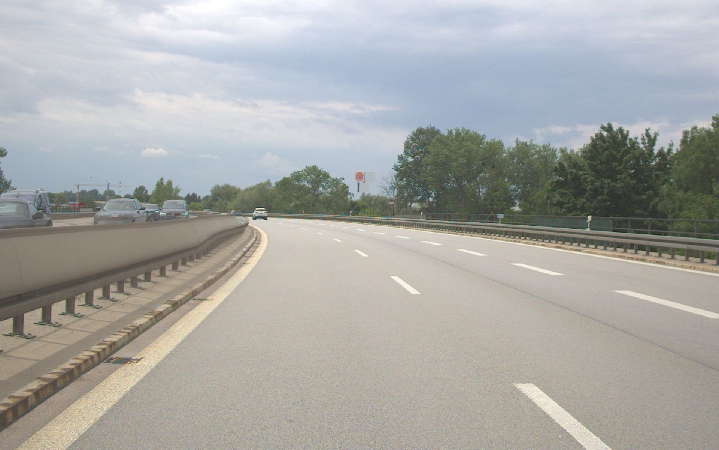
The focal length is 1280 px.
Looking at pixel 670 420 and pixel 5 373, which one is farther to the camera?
pixel 5 373

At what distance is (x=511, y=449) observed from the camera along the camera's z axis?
26.0 ft

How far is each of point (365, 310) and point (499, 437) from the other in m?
10.2

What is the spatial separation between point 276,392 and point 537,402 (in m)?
2.08

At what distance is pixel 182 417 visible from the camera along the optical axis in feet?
29.8

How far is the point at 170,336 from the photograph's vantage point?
580 inches

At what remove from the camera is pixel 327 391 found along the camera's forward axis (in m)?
10.3

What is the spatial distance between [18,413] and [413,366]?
440 cm

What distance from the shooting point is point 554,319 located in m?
17.2

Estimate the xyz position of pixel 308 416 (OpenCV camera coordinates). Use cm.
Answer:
(-35, 139, 916)

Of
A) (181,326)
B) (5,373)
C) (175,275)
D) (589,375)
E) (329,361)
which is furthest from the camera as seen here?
(175,275)

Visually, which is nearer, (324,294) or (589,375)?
(589,375)

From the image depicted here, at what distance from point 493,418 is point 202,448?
2.24 m

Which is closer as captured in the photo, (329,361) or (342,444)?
(342,444)

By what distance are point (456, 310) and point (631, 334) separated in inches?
153

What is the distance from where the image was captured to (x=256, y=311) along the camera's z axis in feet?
60.1

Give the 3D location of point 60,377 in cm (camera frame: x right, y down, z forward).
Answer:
(-240, 126, 1037)

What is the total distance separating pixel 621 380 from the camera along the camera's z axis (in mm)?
11118

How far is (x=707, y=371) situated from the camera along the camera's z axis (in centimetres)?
1169

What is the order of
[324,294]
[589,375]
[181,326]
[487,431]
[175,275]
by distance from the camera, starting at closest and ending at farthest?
[487,431] < [589,375] < [181,326] < [324,294] < [175,275]

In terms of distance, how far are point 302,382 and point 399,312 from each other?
24.0ft

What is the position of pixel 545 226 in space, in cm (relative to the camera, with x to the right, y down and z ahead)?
(824, 26, 5599)

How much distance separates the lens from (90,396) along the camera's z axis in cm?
1000
